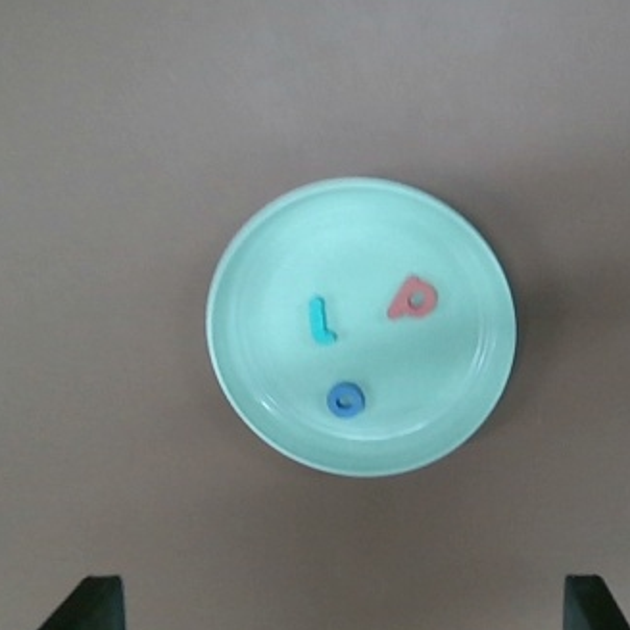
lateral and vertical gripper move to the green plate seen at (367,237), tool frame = left: 7 mm; up: 81 mm
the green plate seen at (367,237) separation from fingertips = 334 mm
